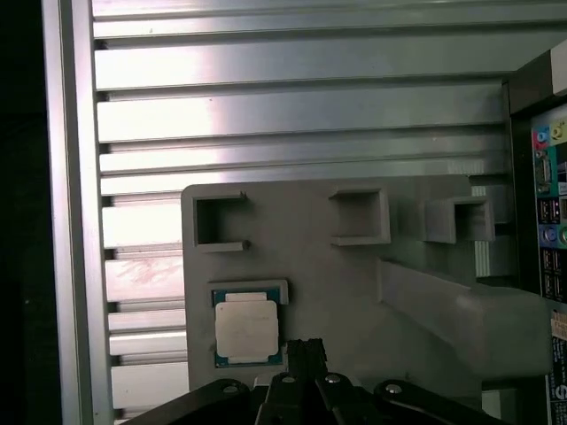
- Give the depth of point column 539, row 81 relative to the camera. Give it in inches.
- Estimated at 9 inches.
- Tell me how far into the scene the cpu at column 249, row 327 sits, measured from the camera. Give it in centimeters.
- 24 centimeters, roughly.
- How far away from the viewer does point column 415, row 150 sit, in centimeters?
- That's 27 centimeters.
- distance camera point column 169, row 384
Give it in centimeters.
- Somewhere near 26 centimeters.
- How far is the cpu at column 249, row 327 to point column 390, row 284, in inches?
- Just about 4 inches.
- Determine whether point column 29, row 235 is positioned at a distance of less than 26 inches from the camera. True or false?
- false
